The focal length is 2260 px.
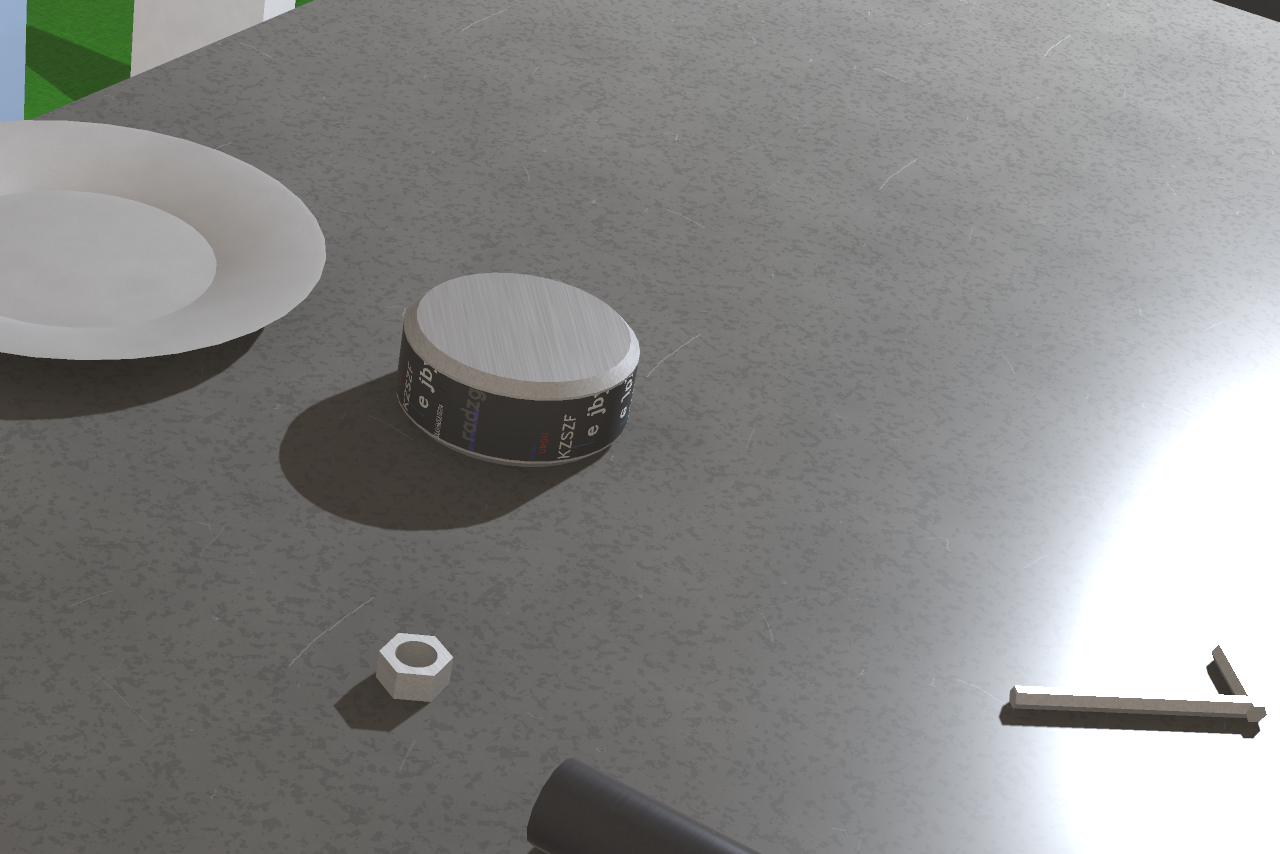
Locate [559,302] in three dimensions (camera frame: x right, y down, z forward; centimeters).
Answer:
(-2.9, -4.5, 82.5)

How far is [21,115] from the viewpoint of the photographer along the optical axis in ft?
7.25

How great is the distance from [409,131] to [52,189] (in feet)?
0.57

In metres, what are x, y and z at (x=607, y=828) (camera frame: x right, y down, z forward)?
(-0.009, 0.108, 0.607)

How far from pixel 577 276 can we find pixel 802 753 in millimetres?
294

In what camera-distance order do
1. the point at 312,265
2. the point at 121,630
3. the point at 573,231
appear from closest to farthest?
the point at 121,630
the point at 312,265
the point at 573,231

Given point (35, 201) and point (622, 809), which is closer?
point (622, 809)

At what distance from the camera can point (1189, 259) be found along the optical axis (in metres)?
1.03

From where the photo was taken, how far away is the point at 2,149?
90.4 cm

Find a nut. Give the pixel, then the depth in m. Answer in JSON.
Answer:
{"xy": [414, 667], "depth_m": 0.671}

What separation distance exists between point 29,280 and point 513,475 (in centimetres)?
20.2

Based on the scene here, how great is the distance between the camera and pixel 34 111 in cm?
307.1

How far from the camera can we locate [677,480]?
801 millimetres

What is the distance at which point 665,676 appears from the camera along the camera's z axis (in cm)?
70.4

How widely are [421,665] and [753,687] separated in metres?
0.10

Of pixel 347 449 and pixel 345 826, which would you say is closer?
pixel 345 826

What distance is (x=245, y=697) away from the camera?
0.66 metres

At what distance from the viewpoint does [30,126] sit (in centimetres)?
91.9
